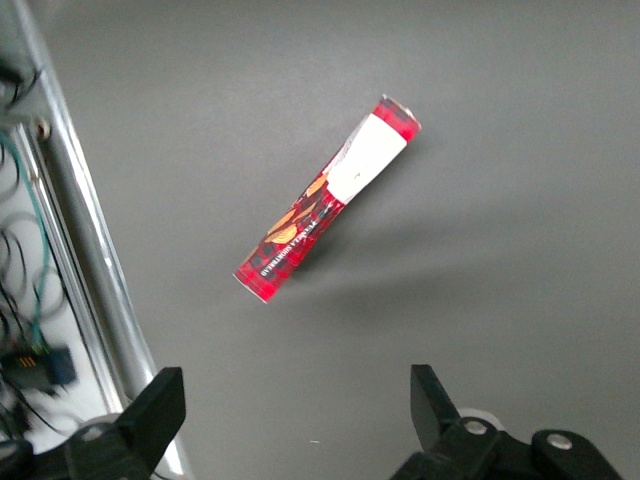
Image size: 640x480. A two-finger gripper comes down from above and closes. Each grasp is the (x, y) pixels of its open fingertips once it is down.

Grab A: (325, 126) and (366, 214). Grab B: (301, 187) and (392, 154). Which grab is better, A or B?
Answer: A

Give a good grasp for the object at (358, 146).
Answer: [[305, 184], [345, 220]]

